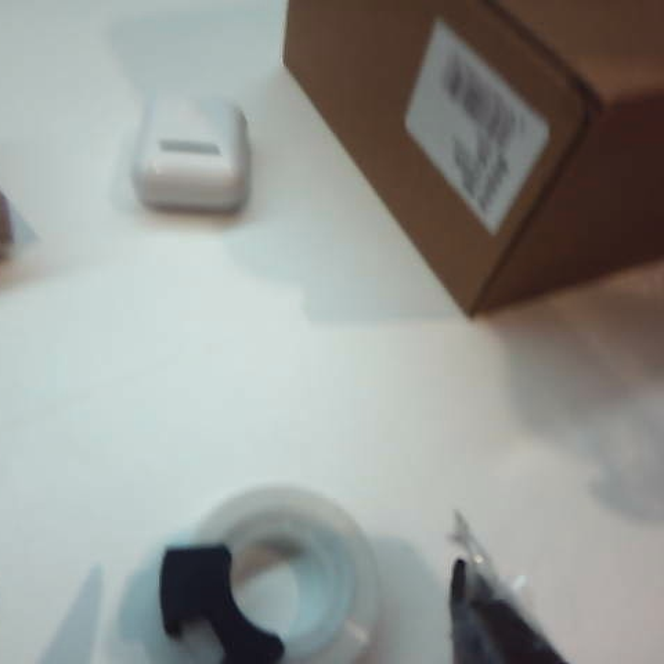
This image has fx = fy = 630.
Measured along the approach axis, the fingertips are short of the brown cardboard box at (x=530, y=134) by 4.3 in.
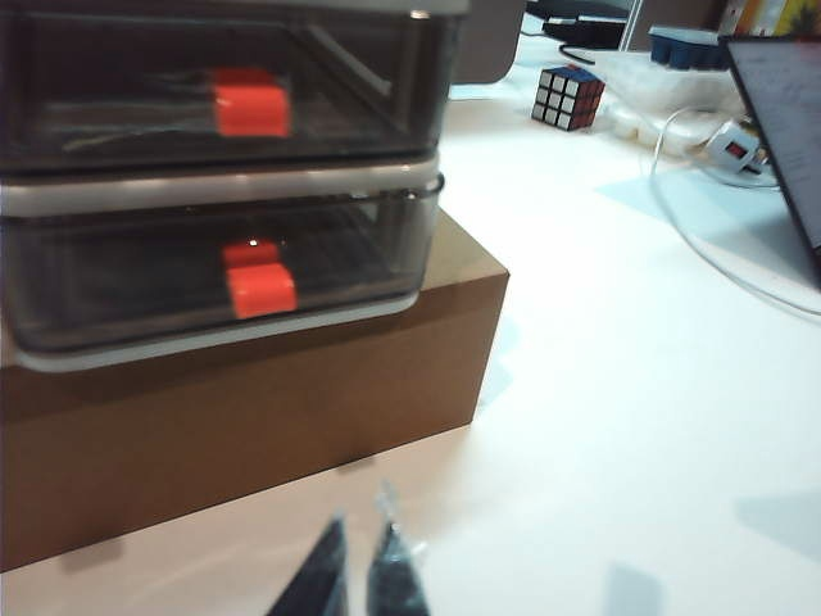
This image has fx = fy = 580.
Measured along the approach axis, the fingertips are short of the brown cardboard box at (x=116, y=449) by 3.8 in.
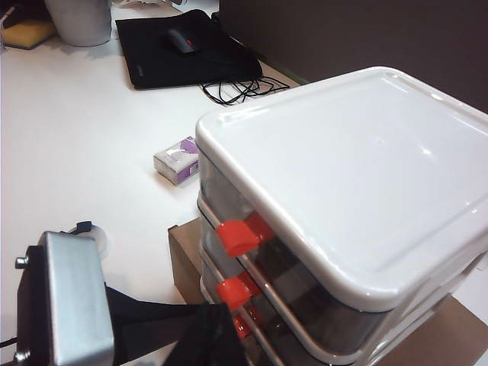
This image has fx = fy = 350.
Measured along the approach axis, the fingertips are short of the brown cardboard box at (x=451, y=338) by 4.2 in.
